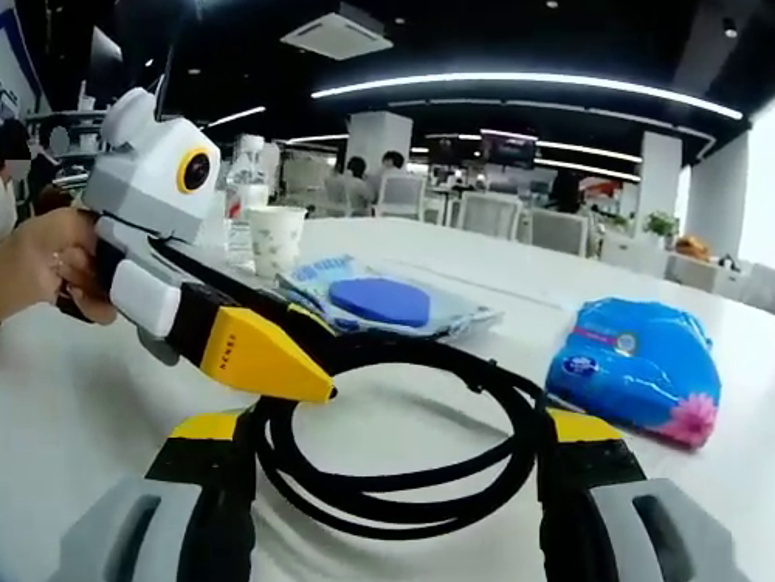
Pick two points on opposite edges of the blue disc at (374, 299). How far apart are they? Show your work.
True size ~ 10.1 cm
Edge pixels: (328, 293), (430, 307)
Apparent size = sqrt((430 - 328)**2 + (307 - 293)**2) = 103 px
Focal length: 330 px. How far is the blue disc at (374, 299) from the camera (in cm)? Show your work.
Distance = focal length * true size / apparent size = 330 * 10.1 / 103 = 32.4 cm
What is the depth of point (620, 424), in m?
0.16
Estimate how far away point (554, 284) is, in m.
0.53
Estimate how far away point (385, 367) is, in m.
0.23
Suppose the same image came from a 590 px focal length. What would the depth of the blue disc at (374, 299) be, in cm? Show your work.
Distance = focal length * true size / apparent size = 590 * 10.1 / 103 = 57.9 cm
